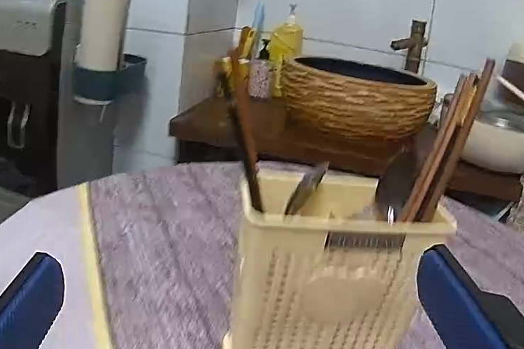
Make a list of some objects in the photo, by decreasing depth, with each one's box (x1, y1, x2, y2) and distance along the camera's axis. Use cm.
yellow soap bottle: [269, 4, 303, 97], 123.0 cm
woven basin: [282, 56, 437, 139], 88.1 cm
metal spoon: [364, 148, 421, 223], 31.0 cm
metal spoon: [283, 162, 329, 216], 30.7 cm
brown wooden chopstick: [398, 74, 475, 221], 30.5 cm
brown wooden chopstick: [417, 58, 495, 221], 29.2 cm

